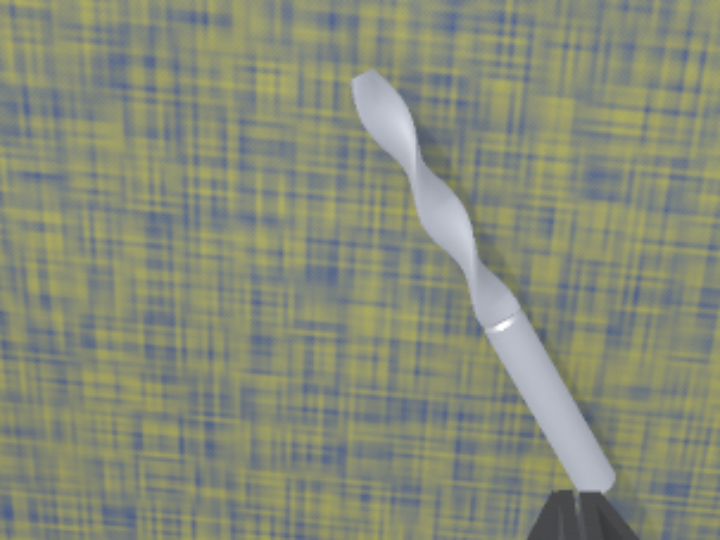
<question>what depth is pixel (512, 146) at
In meters, please. Format: JSON</question>
<answer>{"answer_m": 0.189}</answer>
<question>camera to pixel (476, 32) distance pls
In meters, please. Format: JSON</question>
<answer>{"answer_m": 0.183}</answer>
<question>How far back from the lens is pixel (124, 384) (meters)? Format: JSON</question>
<answer>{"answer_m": 0.228}</answer>
<question>How far apart are pixel (462, 419) and pixel (248, 484) in real space, point to point (meters)? Format: JSON</question>
<answer>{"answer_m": 0.062}</answer>
<question>Which is farther out, pixel (371, 184) or pixel (248, 484)? Format: JSON</question>
<answer>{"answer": "pixel (248, 484)"}</answer>
